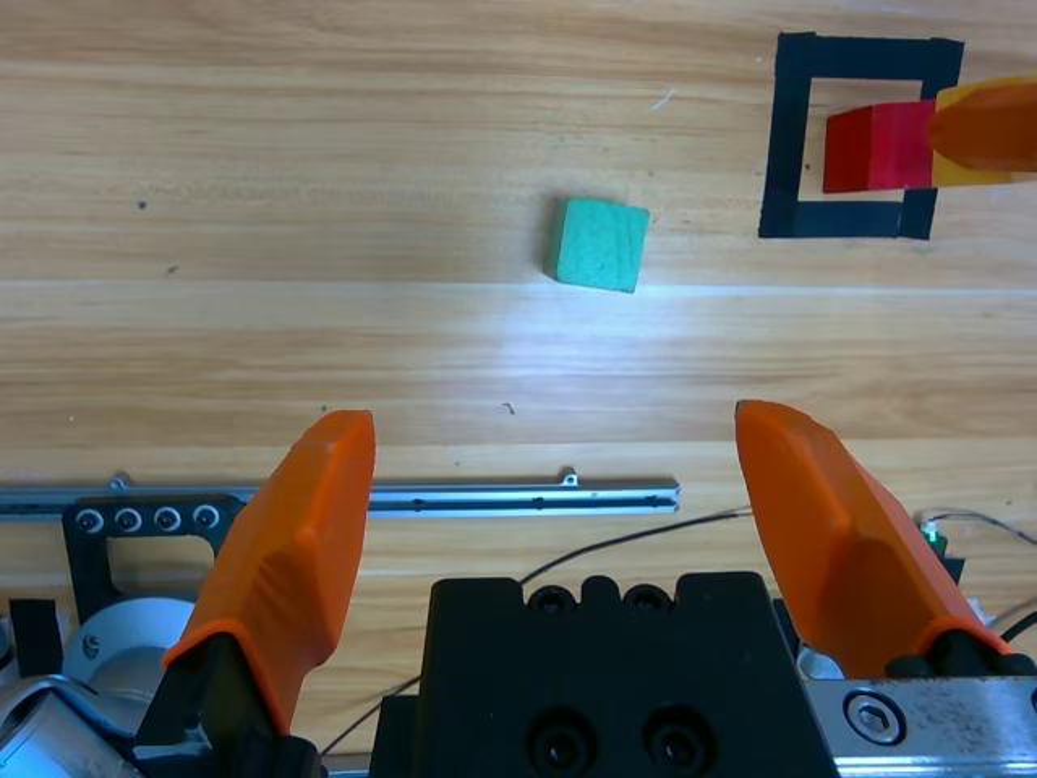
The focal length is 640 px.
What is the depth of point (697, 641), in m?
0.07
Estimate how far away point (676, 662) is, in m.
0.07
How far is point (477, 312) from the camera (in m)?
0.35
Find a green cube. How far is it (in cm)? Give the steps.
Pixel: (600, 235)
Opposite edges: (591, 285), (604, 204)
Apparent size = √((604 - 591)² + (285 - 204)²) = 82 px
Actual size ≈ 3.9 cm
Distance from the camera = focal length · actual size / apparent size = 640 · 3.9 / 82 = 30.4 cm
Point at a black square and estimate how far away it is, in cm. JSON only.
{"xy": [930, 60], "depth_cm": 33.6}
